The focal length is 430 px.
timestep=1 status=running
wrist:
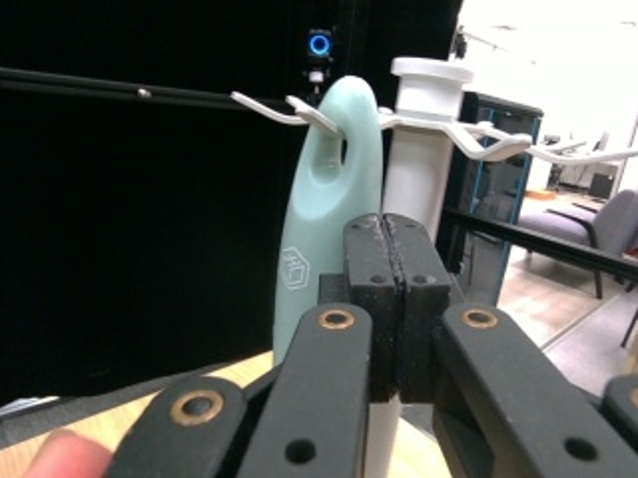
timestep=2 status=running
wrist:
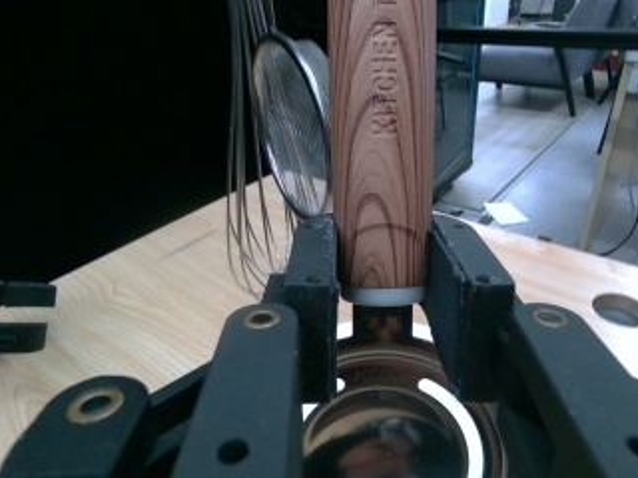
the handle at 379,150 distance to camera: 0.09 meters.
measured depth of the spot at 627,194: 1.78 meters.
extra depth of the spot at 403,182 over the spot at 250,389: 0.04 meters.
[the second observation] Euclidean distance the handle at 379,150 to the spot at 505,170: 2.31 meters.
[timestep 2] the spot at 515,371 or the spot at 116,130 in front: The spot at 515,371.
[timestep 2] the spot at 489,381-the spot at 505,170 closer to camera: The spot at 489,381.
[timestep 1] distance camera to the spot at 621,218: 2.70 meters.
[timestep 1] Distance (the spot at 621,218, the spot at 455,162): 2.07 meters.
